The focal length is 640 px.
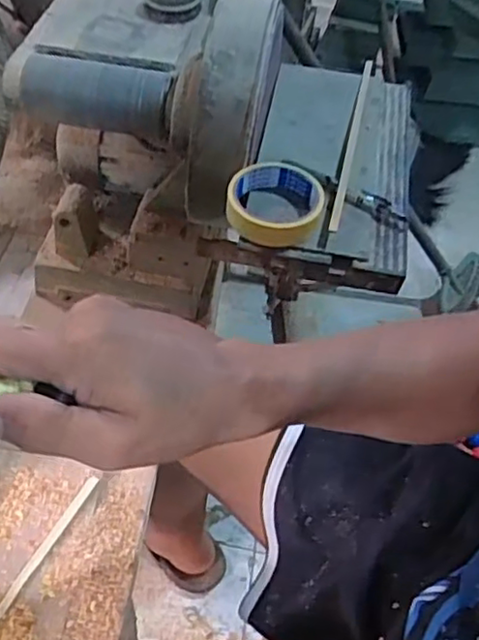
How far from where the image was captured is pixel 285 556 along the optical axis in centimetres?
50.1

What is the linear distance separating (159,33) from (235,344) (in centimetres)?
55.7

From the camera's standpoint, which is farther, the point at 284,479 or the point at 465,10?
the point at 465,10

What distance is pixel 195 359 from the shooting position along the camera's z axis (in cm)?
29.3

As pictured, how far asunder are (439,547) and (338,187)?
35.4 centimetres

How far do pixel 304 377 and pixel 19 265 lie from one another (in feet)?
3.546

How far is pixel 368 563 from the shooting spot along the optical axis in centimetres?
44.0

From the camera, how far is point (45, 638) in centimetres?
40.9

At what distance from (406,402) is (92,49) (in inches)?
22.08

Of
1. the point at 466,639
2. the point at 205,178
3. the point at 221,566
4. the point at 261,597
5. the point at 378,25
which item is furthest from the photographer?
the point at 378,25

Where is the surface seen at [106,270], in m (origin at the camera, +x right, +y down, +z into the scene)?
(-0.181, -0.067, 0.872)

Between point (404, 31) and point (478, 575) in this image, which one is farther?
point (404, 31)

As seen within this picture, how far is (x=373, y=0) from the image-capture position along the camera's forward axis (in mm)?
1371

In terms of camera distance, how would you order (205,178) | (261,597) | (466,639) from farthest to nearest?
(205,178), (261,597), (466,639)

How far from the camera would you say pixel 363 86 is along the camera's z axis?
0.758 m

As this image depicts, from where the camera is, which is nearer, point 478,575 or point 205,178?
point 478,575

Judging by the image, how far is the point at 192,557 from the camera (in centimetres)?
87.8

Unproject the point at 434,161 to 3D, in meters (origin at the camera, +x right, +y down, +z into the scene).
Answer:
(0.456, -0.371, 1.574)

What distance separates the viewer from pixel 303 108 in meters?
0.727

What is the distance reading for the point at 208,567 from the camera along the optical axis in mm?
886

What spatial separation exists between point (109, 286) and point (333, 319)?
0.532 meters

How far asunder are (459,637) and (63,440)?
0.898ft

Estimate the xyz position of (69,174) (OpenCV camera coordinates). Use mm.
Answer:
(-236, -200, 890)
